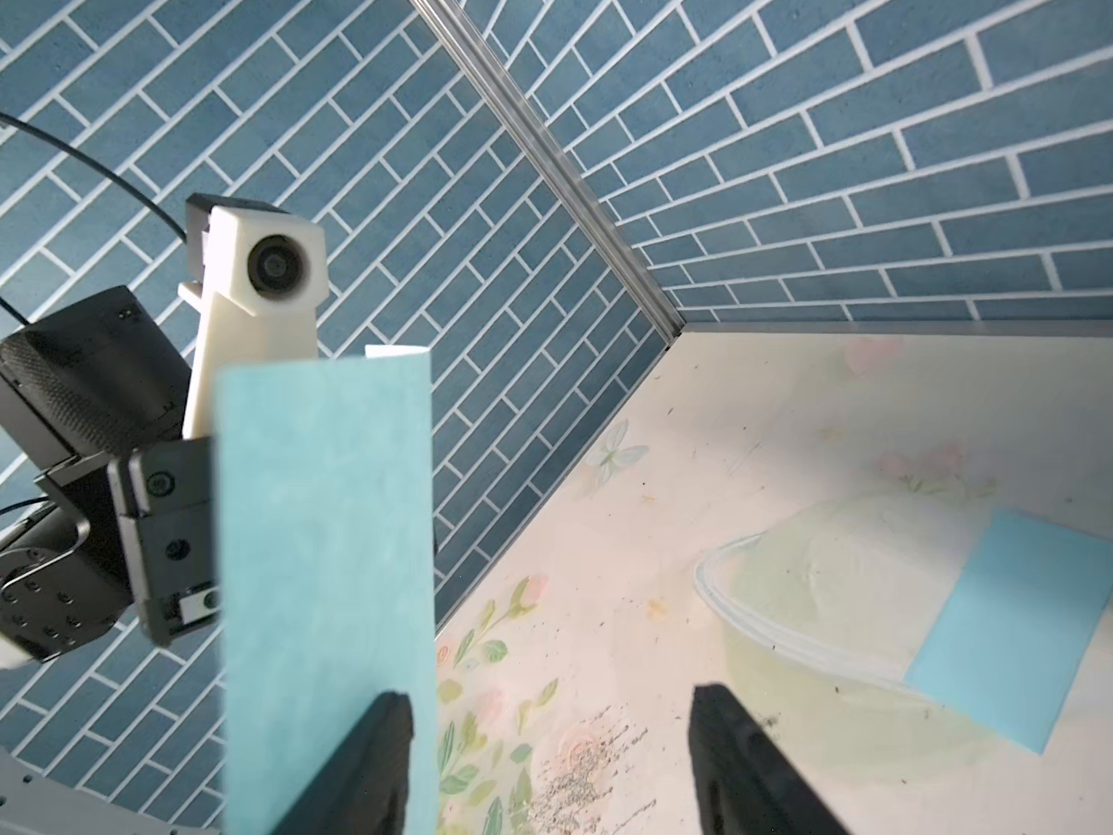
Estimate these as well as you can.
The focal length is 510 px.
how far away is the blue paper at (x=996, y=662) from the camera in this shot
approx. 29 cm
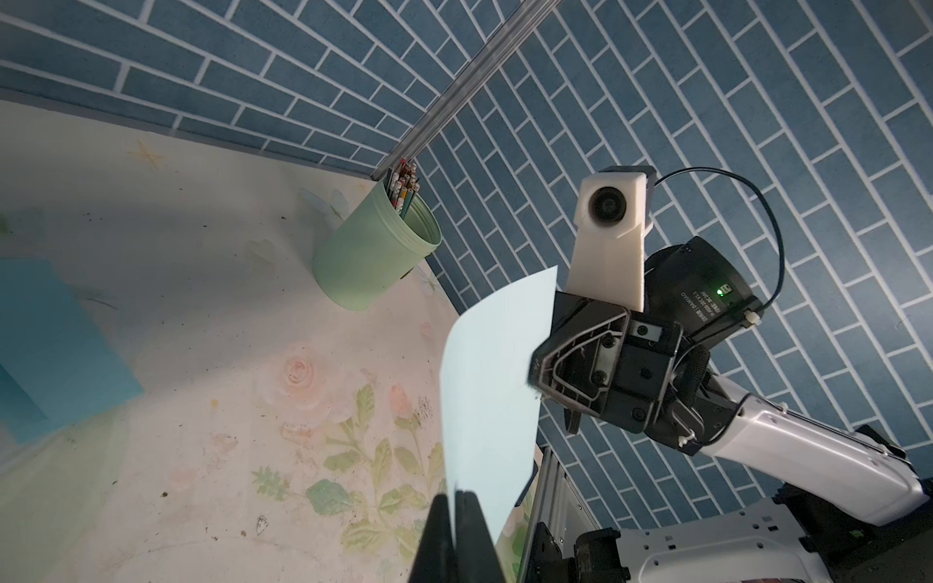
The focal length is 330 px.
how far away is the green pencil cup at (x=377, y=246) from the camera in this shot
approx. 41 cm
